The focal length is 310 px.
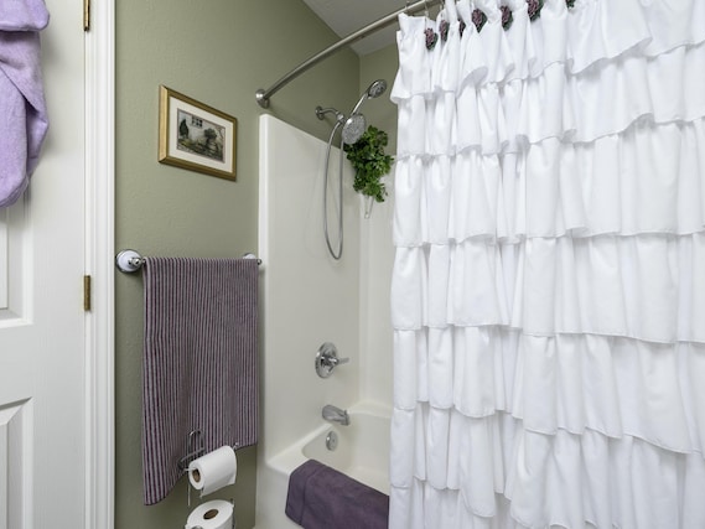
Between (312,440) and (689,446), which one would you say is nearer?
(689,446)

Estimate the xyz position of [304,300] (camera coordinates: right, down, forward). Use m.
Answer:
(-0.22, 0.16, 1.42)

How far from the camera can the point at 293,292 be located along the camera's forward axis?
136 centimetres

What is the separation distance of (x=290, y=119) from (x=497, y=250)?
106cm

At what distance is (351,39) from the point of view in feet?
3.24

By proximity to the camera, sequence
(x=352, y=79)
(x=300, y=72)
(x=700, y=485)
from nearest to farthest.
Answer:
(x=700, y=485)
(x=300, y=72)
(x=352, y=79)

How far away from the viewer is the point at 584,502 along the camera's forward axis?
728mm

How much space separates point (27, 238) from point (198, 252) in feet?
1.32

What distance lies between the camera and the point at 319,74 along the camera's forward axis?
1.55 meters

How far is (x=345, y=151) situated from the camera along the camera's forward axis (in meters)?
1.67

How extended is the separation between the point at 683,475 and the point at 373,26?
1352 millimetres

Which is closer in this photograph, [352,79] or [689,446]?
[689,446]

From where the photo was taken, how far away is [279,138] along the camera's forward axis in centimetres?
128

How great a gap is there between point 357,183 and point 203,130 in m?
0.86

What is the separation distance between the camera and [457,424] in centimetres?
85

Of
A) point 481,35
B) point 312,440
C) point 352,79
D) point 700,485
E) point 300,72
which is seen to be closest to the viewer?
point 700,485

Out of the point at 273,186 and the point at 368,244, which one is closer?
the point at 273,186

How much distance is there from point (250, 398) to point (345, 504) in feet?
1.51

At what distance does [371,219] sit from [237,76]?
95cm

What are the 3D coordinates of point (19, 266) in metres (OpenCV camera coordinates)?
(-0.75, 0.01, 0.70)

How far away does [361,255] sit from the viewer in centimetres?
181

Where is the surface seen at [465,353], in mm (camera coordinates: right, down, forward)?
(299, 237, 826)

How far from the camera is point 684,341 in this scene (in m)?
0.63
